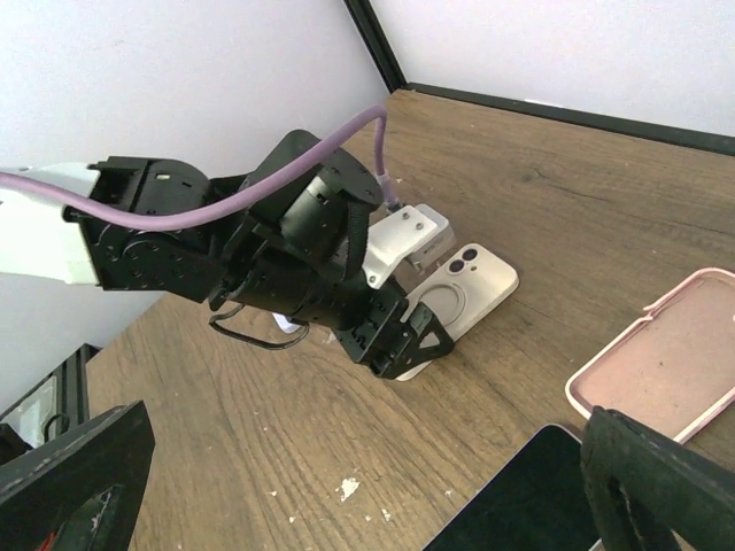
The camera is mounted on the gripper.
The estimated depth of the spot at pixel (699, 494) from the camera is 0.061 meters.
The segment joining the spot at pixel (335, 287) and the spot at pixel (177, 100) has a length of 0.523 meters.
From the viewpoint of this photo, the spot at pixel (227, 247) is 0.264 meters away.
